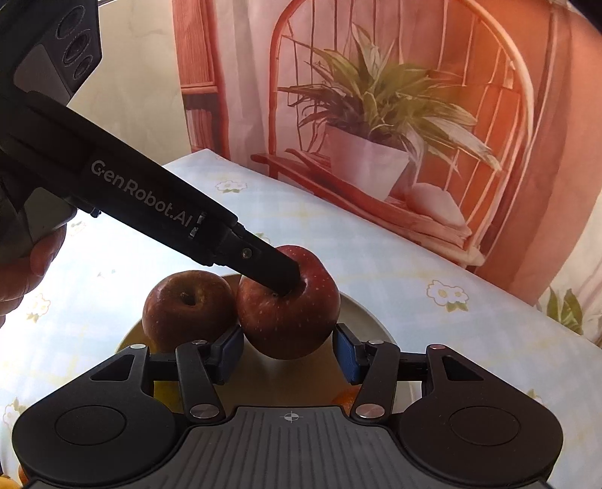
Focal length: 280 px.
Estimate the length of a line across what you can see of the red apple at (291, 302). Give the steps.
Real size ≈ 4.8 cm
Endpoints: (248, 339), (327, 272)
Size in the image = √((327 − 248)² + (339 − 272)²) = 104 px
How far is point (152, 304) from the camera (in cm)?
15.6
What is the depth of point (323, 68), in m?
0.333
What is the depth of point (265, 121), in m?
0.473
